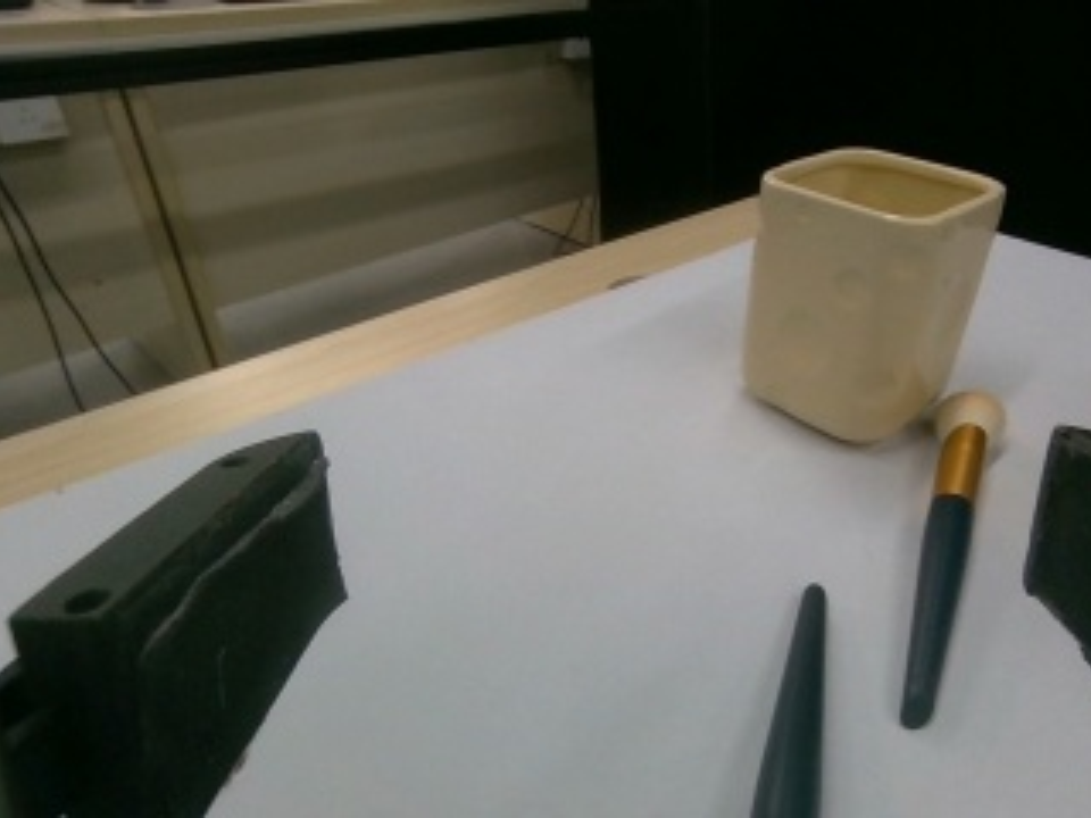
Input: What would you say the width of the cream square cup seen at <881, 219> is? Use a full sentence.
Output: To fit around the cream square cup seen at <881, 219>, the fingers should spread 0.094 metres.
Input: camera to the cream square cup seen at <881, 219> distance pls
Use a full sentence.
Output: Along the camera's viewing axis, the cream square cup seen at <881, 219> is 0.276 metres out.
